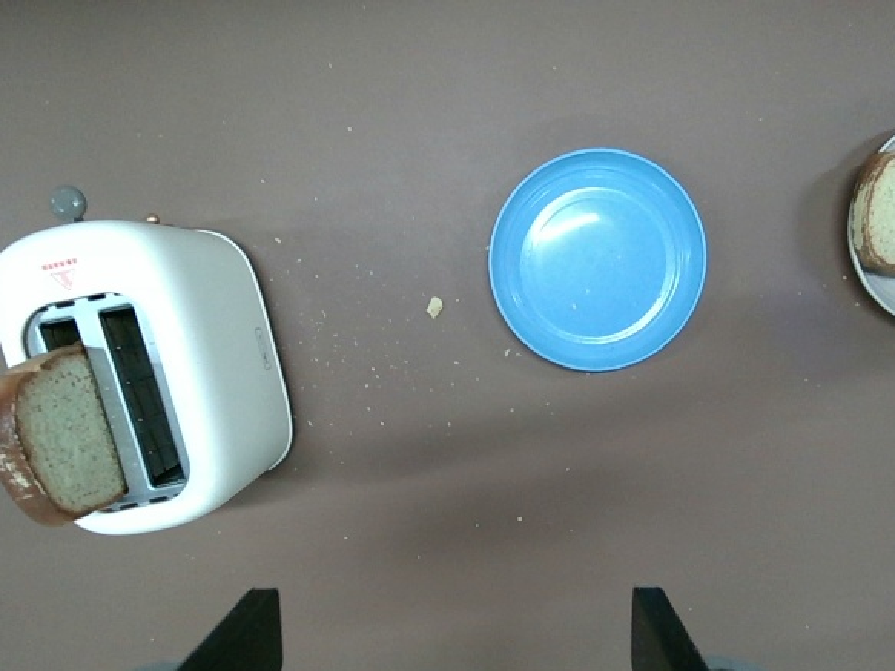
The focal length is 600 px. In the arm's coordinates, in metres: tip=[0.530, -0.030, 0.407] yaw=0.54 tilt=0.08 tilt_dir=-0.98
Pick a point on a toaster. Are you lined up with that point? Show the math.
Toaster: pixel (192, 367)
Going straight down, the gripper lands at: (483, 365)
Error right in the image ≈ -0.200 m
Error up in the image ≈ 0.029 m
Image right, in the arm's axes = (cos(yaw), sin(yaw)) = (cos(0.54), sin(0.54)) = (0.858, 0.514)
Image up, in the arm's axes = (-sin(yaw), cos(yaw)) = (-0.514, 0.858)
Move = error right × image right + error up × image up = -0.200 × (0.858, 0.514) + 0.029 × (-0.514, 0.858) = (-0.187, -0.078) m
New position = tip + move = (0.530, -0.030) + (-0.187, -0.078) = (0.343, -0.108) m
Length of the move = √((-0.187)² + (-0.078)²) = 0.203 m
Lined up (within 0.02 m)? 0.203 ≥ 0.02, so no
